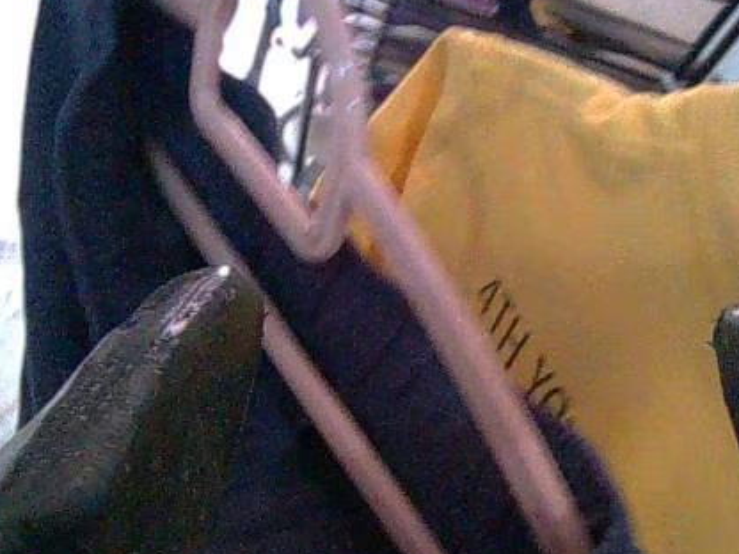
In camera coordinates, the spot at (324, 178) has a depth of 20 centimeters.
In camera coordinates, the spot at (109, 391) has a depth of 7 centimeters.
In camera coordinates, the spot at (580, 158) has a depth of 24 centimeters.
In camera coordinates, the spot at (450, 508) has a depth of 20 centimeters.
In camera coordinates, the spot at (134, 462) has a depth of 7 centimeters.
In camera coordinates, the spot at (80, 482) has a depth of 6 centimeters.
